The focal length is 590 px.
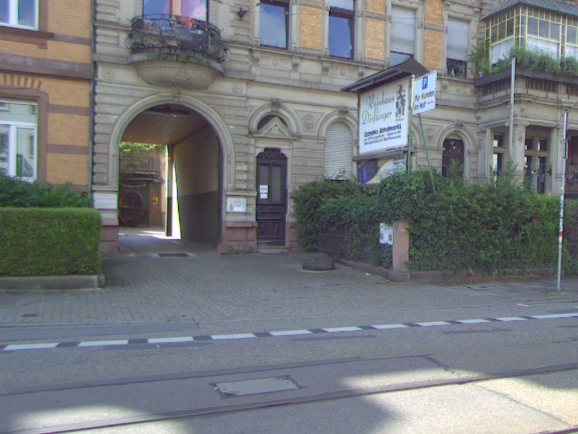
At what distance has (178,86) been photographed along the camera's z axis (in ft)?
55.6

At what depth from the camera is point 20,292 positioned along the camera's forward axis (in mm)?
10197

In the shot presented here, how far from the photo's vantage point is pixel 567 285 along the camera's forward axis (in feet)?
39.5

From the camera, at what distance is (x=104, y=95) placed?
16322 mm

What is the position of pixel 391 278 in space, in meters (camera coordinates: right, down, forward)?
(2.17, 1.26, 12.36)

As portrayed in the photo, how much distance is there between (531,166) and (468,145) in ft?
9.39

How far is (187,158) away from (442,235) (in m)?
14.0

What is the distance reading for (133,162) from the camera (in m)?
43.4

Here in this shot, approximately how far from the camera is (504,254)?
13708mm

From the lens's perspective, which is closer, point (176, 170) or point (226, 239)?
point (226, 239)

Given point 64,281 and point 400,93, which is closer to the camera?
point 64,281

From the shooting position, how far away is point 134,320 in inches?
324

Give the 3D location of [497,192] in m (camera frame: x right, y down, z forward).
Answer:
(4.80, -0.54, 13.16)

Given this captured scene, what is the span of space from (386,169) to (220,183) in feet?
20.1

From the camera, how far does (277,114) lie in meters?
18.4

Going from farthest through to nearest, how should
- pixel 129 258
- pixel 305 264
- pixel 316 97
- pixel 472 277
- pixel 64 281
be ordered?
pixel 316 97 > pixel 129 258 > pixel 305 264 > pixel 472 277 > pixel 64 281

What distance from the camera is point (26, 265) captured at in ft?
35.2

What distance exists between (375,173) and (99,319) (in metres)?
6.63

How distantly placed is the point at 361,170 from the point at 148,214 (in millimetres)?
31226

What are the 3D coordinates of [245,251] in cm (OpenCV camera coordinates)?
(-118, 92, 1706)

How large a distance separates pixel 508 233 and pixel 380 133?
382 centimetres

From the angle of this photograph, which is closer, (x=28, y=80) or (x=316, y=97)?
(x=28, y=80)

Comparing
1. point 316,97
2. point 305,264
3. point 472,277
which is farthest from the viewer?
point 316,97
